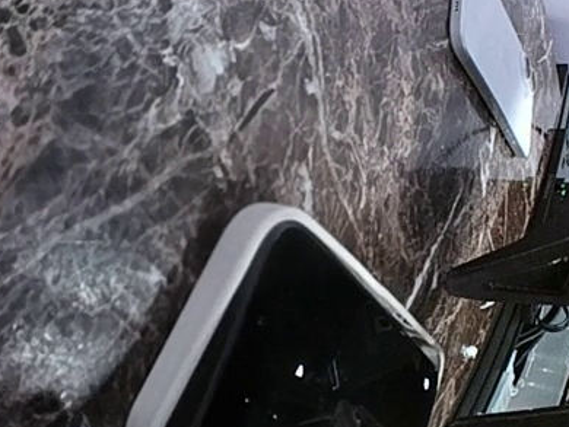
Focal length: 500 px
sensor-to-spot at pixel (454, 287) distance	212 millimetres.
viewer distance to the spot at pixel (180, 290)	114 millimetres.
the spot at pixel (60, 196) camera depth	89 millimetres.
shallower of the spot at pixel (83, 77) and the spot at pixel (326, 388)	The spot at pixel (83, 77).
closer: the spot at pixel (399, 331) or the spot at pixel (175, 400)	The spot at pixel (175, 400).
